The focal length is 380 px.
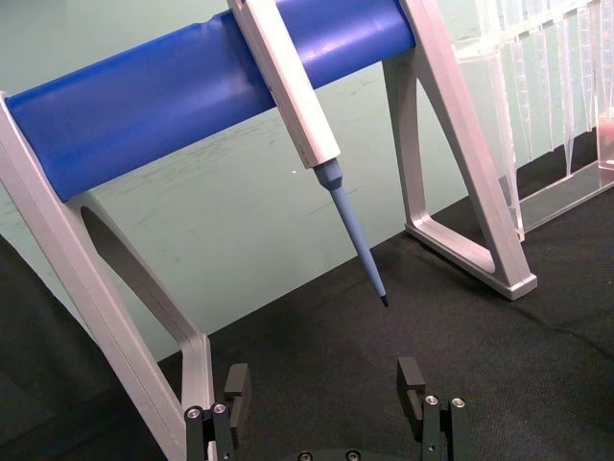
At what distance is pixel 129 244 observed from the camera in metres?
0.317

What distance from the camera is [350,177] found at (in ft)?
2.415

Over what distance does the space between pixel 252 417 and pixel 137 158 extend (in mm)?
203

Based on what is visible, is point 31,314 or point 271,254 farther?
point 271,254

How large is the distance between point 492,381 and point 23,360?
1.920 ft

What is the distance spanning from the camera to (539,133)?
76.7 centimetres

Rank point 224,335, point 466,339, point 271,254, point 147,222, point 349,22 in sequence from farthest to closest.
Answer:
point 271,254 → point 147,222 → point 224,335 → point 466,339 → point 349,22

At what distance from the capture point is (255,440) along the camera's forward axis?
0.261m

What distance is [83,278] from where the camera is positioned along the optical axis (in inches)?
8.87

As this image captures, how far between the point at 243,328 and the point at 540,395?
266 mm

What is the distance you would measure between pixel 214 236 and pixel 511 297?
50.3 cm

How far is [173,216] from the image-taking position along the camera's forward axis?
0.641m

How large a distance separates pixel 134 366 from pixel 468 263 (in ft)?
0.924

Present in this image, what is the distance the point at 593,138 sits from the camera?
488 mm

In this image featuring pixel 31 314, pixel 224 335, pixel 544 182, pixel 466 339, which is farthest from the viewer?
pixel 31 314

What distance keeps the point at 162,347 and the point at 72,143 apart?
0.561m

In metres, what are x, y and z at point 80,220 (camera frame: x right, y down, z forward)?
(-0.146, -0.003, 0.239)

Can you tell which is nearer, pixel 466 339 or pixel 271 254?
pixel 466 339

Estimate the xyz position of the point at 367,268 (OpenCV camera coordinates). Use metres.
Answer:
(0.039, 0.029, 0.253)

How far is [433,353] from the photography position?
0.904ft

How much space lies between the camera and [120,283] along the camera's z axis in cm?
64.3

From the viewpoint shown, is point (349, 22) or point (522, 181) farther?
point (522, 181)

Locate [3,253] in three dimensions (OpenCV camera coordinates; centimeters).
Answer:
(-43.2, 4.0, 52.9)
